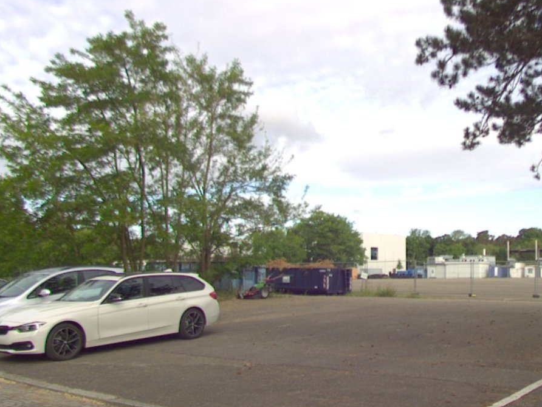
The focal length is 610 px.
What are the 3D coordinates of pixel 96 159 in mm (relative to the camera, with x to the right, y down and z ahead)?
(-5624, -1341, 20923)

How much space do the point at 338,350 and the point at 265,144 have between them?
19070mm

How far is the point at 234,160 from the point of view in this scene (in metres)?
25.5

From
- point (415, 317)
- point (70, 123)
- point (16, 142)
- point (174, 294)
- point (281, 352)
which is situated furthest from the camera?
point (70, 123)

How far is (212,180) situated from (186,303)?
15.6 meters

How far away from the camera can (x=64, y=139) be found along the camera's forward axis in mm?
19744

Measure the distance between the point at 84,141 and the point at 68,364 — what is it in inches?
543

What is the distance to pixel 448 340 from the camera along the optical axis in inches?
436

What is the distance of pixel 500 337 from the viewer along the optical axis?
1118 centimetres

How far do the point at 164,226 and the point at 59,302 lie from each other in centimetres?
1311

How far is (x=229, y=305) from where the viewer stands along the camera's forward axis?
905 inches

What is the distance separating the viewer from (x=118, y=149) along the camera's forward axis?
23.0 m

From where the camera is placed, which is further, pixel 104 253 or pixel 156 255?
pixel 156 255

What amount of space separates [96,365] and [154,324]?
2.25 m

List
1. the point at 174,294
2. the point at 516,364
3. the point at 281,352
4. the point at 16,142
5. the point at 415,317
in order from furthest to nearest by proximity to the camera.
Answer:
the point at 16,142
the point at 415,317
the point at 174,294
the point at 281,352
the point at 516,364

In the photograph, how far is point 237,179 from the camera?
25.0 m

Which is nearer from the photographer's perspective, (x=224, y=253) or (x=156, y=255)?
(x=156, y=255)

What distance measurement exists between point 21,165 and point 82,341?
12003 millimetres

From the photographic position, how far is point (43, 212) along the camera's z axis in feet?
64.9

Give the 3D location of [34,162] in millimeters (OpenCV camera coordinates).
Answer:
(-7244, -1188, 20146)

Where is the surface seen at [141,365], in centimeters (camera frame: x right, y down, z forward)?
(-211, 259, 1014)

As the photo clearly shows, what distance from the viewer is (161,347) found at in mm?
12182

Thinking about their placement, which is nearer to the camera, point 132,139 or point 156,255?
point 132,139
